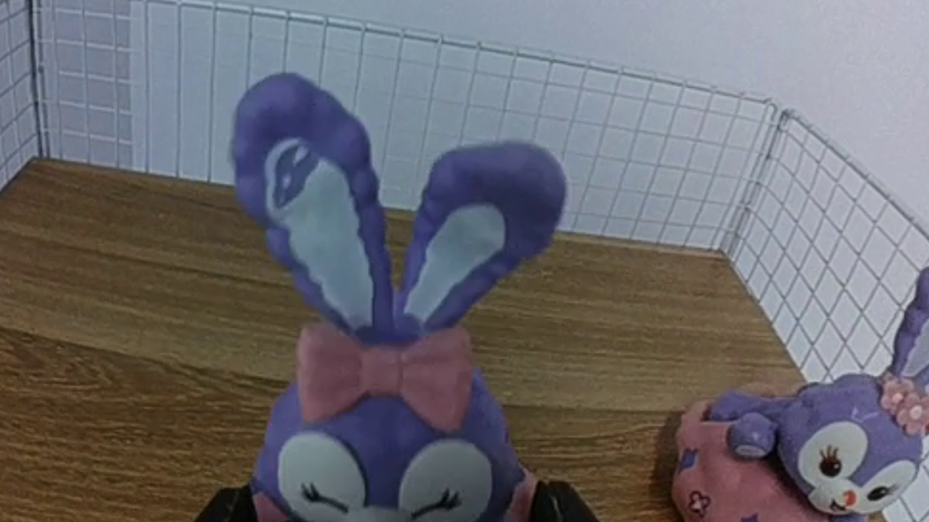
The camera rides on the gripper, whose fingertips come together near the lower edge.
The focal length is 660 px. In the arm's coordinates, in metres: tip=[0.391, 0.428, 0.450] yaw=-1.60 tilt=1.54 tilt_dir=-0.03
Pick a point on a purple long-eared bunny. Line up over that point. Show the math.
Purple long-eared bunny: at (386, 478)
Spot straight below the gripper: (392, 519)
Gap right in the picture: about -0.004 m
Gap up in the picture: about -0.007 m, ignoring height (the point only appears above the landing spot because of the viewpoint)
Picture right, in the arm's axes = (cos(yaw), sin(yaw)) = (cos(-1.60), sin(-1.60)) = (-0.029, -1.000)
Picture up, in the arm's axes = (-sin(yaw), cos(yaw)) = (1.000, -0.029)
Move = gap right * picture right + gap up * picture up = -0.004 * (-0.029, -1.000) + (-0.007) * (1.000, -0.029) = (-0.007, 0.004) m
Goal = tip + move = (0.391, 0.428) + (-0.007, 0.004) = (0.384, 0.432) m
Distance to move = sqrt((-0.007)^2 + 0.004^2) = 0.008 m
Already lined up (within 0.02 m)? 0.008 < 0.02, so yes
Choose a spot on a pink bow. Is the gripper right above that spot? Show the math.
Pink bow: at (340, 373)
Spot straight below the gripper: (392, 519)
Gap right in the picture: about -0.011 m
Gap up in the picture: about 0.002 m
Picture right, in the arm's axes = (cos(yaw), sin(yaw)) = (cos(-1.60), sin(-1.60)) = (-0.029, -1.000)
Picture up, in the arm's axes = (-sin(yaw), cos(yaw)) = (1.000, -0.029)
Move = gap right * picture right + gap up * picture up = -0.011 * (-0.029, -1.000) + 0.002 * (1.000, -0.029) = (0.002, 0.011) m
Goal = tip + move = (0.391, 0.428) + (0.002, 0.011) = (0.393, 0.439) m
Distance to move = sqrt(0.002^2 + 0.011^2) = 0.011 m
Lined up (within 0.02 m)? 0.011 < 0.02, so yes
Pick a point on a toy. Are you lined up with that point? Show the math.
Toy: at (780, 484)
Spot straight below the gripper: (392, 519)
Gap right in the picture: about 0.084 m
Gap up in the picture: about 0.012 m
Picture right, in the arm's axes = (cos(yaw), sin(yaw)) = (cos(-1.60), sin(-1.60)) = (-0.029, -1.000)
Picture up, in the arm's axes = (-sin(yaw), cos(yaw)) = (1.000, -0.029)
Move = gap right * picture right + gap up * picture up = 0.084 * (-0.029, -1.000) + 0.012 * (1.000, -0.029) = (0.010, -0.084) m
Goal = tip + move = (0.391, 0.428) + (0.010, -0.084) = (0.401, 0.344) m
Distance to move = sqrt(0.010^2 + (-0.084)^2) = 0.085 m
Lined up (within 0.02 m)? 0.085 >= 0.02, so no
